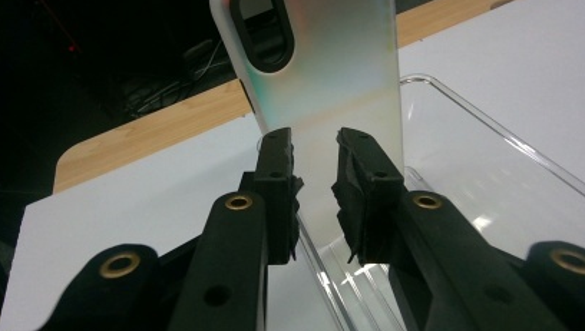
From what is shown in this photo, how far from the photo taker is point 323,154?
15.1 cm

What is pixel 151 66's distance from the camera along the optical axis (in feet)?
5.129

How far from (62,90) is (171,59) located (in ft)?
1.879

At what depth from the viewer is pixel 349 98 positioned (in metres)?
0.142

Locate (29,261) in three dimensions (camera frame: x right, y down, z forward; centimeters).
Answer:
(-18.9, 6.9, 22.3)

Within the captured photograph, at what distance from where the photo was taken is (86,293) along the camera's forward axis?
0.172 feet

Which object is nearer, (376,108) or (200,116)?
(376,108)

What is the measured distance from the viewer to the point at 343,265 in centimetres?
18.0

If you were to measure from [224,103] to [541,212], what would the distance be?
29.4 centimetres

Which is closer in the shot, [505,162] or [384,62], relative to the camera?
[384,62]

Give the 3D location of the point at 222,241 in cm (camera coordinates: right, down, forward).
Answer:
(-1.4, 1.5, 6.1)

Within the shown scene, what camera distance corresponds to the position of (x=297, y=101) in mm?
132

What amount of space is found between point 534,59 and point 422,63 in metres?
0.093

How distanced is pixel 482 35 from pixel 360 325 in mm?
309

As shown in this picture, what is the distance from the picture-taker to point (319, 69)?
12.8 cm

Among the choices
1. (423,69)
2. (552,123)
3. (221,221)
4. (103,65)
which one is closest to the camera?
(221,221)

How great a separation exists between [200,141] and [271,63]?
0.591 feet

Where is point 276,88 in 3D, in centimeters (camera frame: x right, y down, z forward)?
(-0.7, -3.1, 12.5)

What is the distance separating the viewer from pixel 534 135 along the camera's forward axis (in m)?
0.218

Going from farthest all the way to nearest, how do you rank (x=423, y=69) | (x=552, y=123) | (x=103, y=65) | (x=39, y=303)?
(x=103, y=65)
(x=423, y=69)
(x=552, y=123)
(x=39, y=303)

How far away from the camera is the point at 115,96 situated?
5.089 ft

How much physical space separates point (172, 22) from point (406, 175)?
1.523 meters

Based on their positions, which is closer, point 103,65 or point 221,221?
point 221,221
